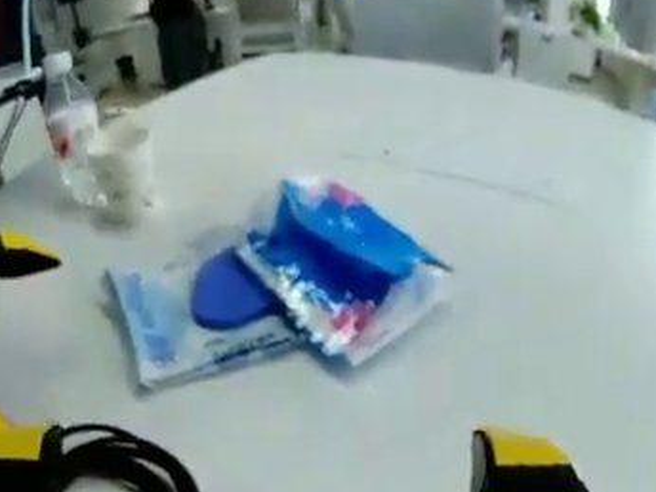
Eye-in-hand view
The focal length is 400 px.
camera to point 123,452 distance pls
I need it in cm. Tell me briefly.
Estimated at 17.7 centimetres.
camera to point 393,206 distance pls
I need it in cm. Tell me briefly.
Estimated at 38.4 centimetres.
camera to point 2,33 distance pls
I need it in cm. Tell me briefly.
Estimated at 43.7 centimetres.
